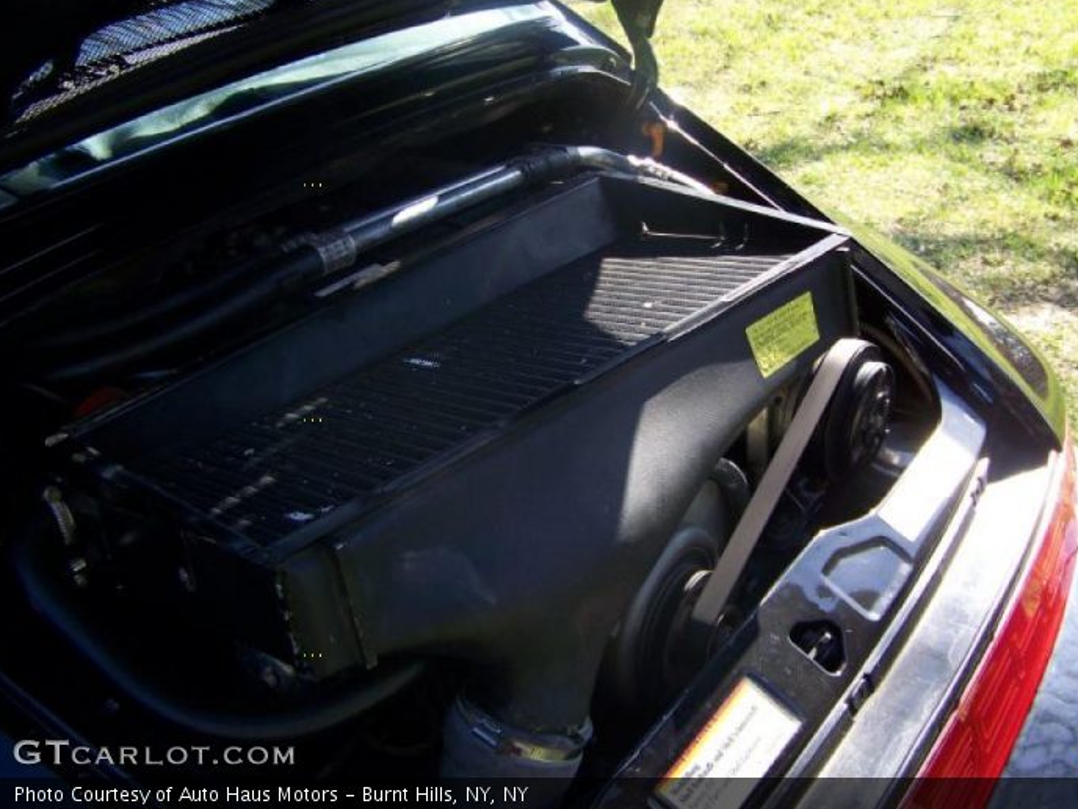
1. Quick check: how far is the yellow warning sticker near 784,334 from the intercooler near 472,433, in meters?
0.32 m.
2. If I'm looking through this camera, how far away is the yellow warning sticker near 784,334, in meters?
1.57 m.
